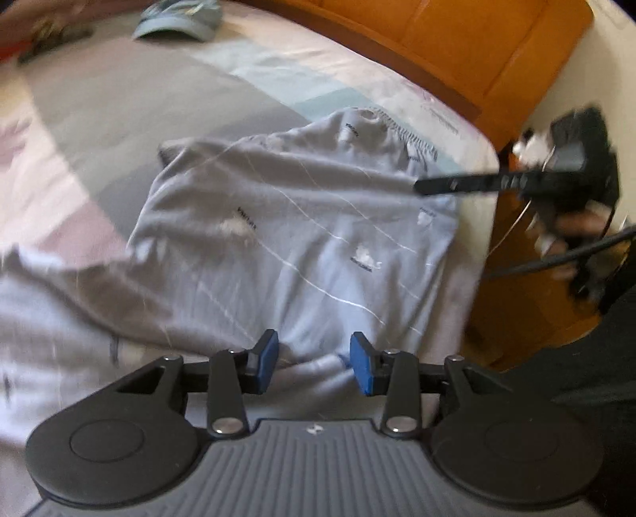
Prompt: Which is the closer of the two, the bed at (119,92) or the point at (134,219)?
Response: The point at (134,219)

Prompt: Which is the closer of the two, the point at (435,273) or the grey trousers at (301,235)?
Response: The grey trousers at (301,235)

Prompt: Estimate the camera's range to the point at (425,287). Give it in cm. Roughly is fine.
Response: About 24 cm

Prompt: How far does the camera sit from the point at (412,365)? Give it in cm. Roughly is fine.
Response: About 9 cm

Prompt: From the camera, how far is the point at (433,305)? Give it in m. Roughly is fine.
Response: About 0.23 m

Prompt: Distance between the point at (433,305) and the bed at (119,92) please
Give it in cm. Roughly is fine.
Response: About 39 cm

